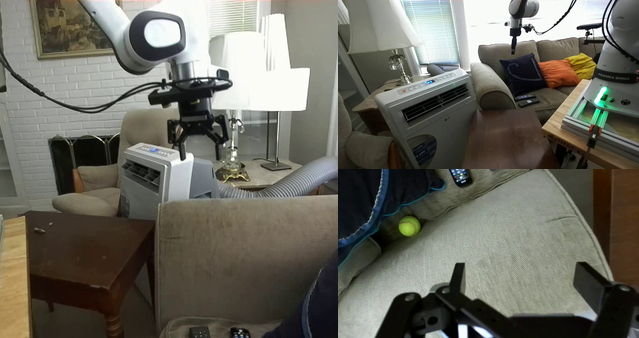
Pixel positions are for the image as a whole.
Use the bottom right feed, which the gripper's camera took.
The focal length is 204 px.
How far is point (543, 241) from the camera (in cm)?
39.5
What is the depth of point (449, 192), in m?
0.611
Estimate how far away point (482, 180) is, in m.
0.585
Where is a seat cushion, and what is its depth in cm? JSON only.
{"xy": [484, 179], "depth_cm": 58.3}
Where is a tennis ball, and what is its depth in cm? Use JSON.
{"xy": [409, 226], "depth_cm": 62.1}
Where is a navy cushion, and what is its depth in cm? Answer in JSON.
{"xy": [339, 186], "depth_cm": 37.0}
